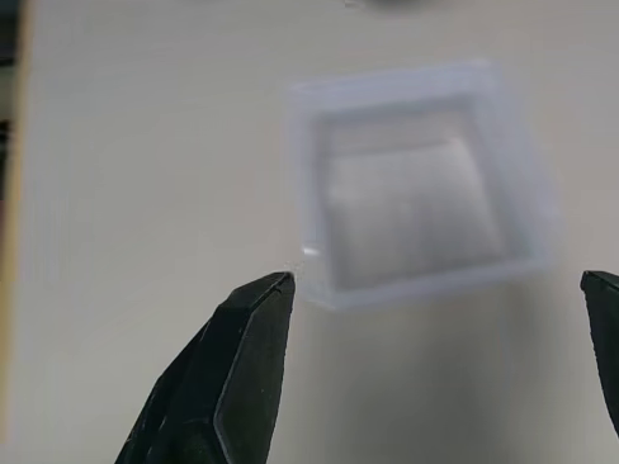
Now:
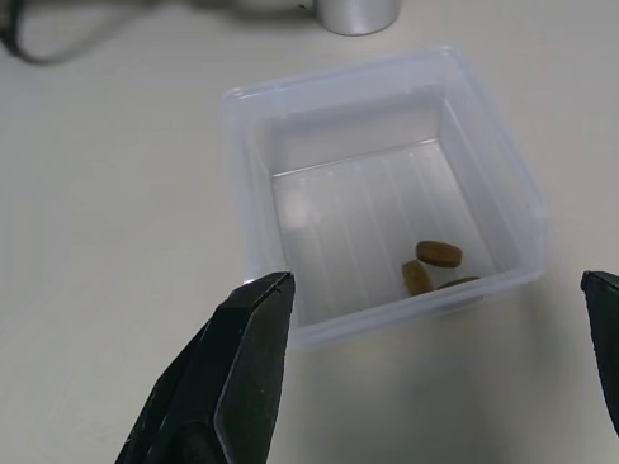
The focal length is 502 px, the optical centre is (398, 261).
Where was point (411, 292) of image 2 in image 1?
[433, 269]
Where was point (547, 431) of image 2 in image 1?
[538, 392]
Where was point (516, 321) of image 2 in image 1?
[521, 300]
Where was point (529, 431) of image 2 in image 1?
[523, 391]
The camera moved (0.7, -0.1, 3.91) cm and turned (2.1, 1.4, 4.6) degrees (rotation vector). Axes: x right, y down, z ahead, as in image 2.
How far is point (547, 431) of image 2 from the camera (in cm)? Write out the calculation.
In image 1: (538, 392)
Lens distortion: small
Without the rotation = (538, 392) rotated by (-2.1, -1.4, -4.6) degrees = (537, 400)
Disparity in y = 400 - 431 = -31 px
Pixels from centre = 400 - 261 = 139 px
Depth = (focal length * move down - pixels from centre * move ahead) / disparity = (502 * (-0.1) - 139 * 3.91) / (-31) = (-50.2 - 543.49) / (-31) = -593.69 / (-31) = 19.2 cm
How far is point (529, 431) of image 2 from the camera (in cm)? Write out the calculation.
In image 1: (523, 391)
Lens distortion: small
Without the rotation = (523, 391) rotated by (-2.1, -1.4, -4.6) degrees = (522, 400)
Disparity in y = 400 - 431 = -31 px
Pixels from centre = 400 - 261 = 139 px
Depth = (focal length * move down - pixels from centre * move ahead) / disparity = (502 * (-0.1) - 139 * 3.91) / (-31) = (-50.2 - 543.49) / (-31) = -593.69 / (-31) = 19.2 cm
